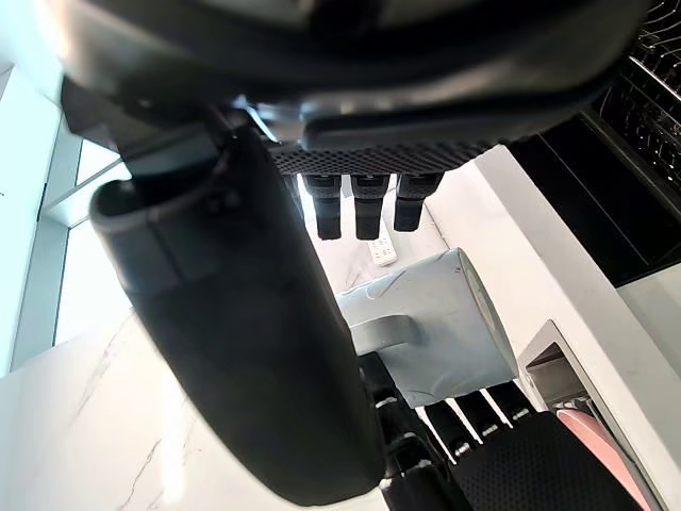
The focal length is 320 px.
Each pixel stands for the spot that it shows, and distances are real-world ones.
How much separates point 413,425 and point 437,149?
3.92 inches

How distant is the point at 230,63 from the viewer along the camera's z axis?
0.135ft

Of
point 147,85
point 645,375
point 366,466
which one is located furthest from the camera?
point 645,375

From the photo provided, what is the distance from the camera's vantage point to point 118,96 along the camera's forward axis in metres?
0.04

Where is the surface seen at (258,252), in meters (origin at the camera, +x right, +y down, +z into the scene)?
(-0.014, -0.001, 0.050)

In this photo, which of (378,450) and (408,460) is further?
(408,460)

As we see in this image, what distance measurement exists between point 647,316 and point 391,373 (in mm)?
278

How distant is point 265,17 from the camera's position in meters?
0.04

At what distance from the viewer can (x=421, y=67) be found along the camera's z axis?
0.140ft

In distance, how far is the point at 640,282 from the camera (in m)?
0.31

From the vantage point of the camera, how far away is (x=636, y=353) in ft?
0.87

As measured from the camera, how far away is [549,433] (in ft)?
0.53

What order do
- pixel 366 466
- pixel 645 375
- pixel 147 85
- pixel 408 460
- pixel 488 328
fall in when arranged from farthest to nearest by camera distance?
pixel 645 375
pixel 488 328
pixel 408 460
pixel 366 466
pixel 147 85

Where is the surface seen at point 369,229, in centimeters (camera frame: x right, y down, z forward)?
(1.3, -1.5, 16.6)

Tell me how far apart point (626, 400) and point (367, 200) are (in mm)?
298

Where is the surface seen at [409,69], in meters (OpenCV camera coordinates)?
(0.008, -0.025, 0.043)

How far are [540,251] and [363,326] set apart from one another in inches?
9.93

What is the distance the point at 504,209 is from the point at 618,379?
0.19m

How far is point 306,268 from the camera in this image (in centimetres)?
5.6

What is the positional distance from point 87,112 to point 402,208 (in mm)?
128

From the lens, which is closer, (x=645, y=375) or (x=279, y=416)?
(x=279, y=416)

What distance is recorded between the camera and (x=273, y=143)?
0.201 feet

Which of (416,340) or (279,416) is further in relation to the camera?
(416,340)
